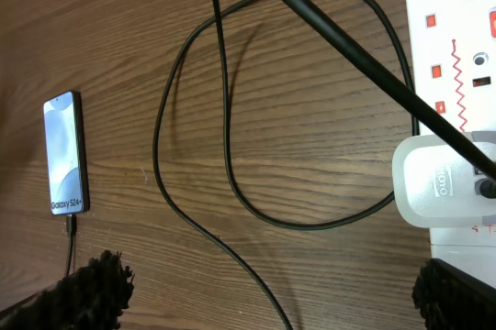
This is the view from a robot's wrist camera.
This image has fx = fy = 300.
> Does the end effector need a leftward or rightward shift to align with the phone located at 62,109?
left
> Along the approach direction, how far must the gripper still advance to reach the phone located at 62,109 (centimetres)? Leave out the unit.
30.7
